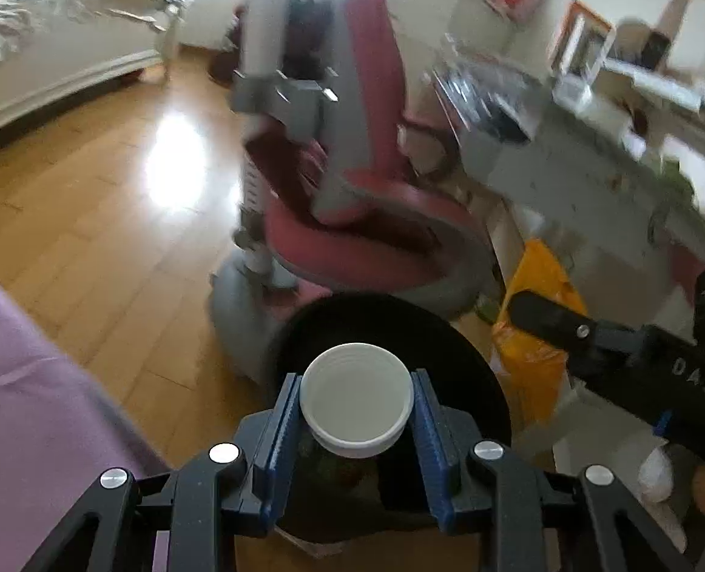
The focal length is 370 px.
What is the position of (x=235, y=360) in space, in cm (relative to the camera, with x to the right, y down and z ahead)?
(-24.8, 15.6, 75.1)

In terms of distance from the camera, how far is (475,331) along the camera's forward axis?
1.224 meters

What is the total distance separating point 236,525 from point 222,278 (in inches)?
33.23

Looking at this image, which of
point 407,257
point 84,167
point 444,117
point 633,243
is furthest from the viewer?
point 84,167

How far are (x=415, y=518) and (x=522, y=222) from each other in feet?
4.534

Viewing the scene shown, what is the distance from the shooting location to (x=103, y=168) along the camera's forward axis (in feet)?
3.869

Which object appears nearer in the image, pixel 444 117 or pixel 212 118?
pixel 444 117

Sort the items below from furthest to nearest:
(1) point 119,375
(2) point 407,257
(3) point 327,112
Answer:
(1) point 119,375 → (2) point 407,257 → (3) point 327,112

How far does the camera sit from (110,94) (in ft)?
5.631

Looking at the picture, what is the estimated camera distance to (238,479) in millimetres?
70

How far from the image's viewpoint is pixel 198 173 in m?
1.363

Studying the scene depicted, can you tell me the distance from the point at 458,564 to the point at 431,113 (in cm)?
109.9

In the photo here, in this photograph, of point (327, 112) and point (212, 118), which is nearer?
point (327, 112)

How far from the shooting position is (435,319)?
1.525ft

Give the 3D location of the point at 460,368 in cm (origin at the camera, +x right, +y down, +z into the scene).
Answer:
(14.0, 10.7, 46.2)

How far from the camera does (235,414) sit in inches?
28.99

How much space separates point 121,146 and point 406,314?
5.038 feet

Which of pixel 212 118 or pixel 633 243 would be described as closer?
pixel 633 243

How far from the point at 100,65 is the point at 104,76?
94mm

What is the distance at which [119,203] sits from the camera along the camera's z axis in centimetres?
107.5

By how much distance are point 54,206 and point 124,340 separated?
0.651 meters

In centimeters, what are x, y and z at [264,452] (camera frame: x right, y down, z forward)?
(-2.0, 3.7, 7.6)

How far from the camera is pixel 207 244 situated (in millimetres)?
1086
